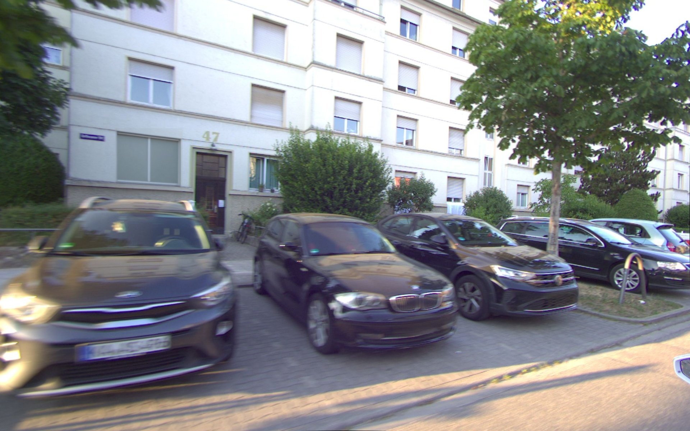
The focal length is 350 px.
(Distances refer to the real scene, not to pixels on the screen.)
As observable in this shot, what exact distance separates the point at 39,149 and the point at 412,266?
1769cm

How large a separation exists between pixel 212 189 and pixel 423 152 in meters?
12.2

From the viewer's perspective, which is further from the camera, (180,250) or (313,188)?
(313,188)

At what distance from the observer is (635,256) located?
23.5 ft

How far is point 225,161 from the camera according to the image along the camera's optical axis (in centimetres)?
1561

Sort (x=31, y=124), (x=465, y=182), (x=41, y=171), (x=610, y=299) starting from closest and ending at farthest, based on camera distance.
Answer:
(x=610, y=299) → (x=31, y=124) → (x=41, y=171) → (x=465, y=182)

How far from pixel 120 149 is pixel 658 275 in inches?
659

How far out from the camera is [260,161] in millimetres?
16992

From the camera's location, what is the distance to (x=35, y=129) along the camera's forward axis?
10.1 metres

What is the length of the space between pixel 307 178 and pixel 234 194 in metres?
4.43

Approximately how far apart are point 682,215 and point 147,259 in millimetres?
47558

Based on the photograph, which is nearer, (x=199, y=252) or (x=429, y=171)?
(x=199, y=252)

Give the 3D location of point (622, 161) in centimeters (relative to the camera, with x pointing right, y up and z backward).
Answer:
(2008, 398, -2584)

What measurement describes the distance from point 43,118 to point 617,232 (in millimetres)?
15967

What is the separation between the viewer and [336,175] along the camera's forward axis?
1312cm

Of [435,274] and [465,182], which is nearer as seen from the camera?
[435,274]

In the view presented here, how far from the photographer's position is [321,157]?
44.5 ft

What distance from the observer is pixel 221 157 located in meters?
16.7

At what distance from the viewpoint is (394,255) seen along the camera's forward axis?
450 cm

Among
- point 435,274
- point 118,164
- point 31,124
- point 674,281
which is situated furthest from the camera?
point 118,164

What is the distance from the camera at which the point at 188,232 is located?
4774 millimetres

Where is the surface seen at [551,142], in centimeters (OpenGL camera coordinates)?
(426, 152, -741)

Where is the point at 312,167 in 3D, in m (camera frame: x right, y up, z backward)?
(-1.32, 1.81, -13.12)
